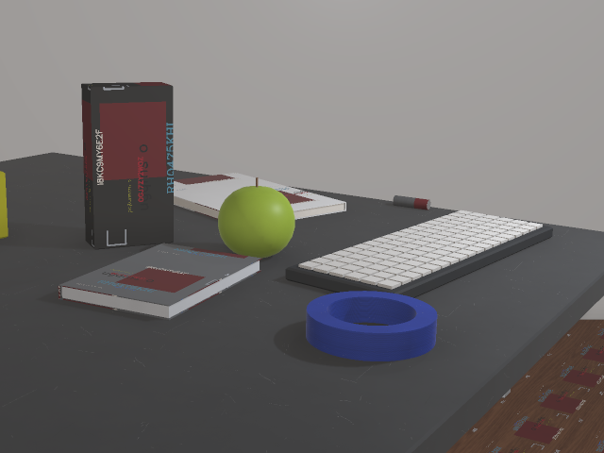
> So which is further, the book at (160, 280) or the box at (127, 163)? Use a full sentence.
Looking at the book at (160, 280) and the box at (127, 163), the one further back is the box.
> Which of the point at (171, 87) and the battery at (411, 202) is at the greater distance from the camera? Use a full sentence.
Of the point at (171, 87) and the battery at (411, 202), the one farther from the camera is the battery at (411, 202).
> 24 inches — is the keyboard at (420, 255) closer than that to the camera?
No
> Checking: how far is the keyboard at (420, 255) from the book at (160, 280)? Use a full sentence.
The vector from the keyboard at (420, 255) to the book at (160, 280) has a length of 11.0 inches.
